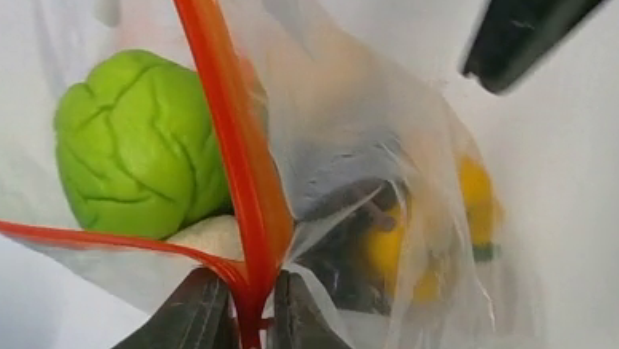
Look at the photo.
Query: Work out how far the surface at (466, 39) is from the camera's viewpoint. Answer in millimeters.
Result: It's 404 millimeters away.
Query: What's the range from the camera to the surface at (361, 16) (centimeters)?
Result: Maybe 42.4 centimeters.
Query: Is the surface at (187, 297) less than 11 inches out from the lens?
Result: yes
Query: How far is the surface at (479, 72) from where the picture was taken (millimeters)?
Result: 112 millimeters from the camera.
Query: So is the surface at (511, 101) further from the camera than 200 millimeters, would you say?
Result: yes
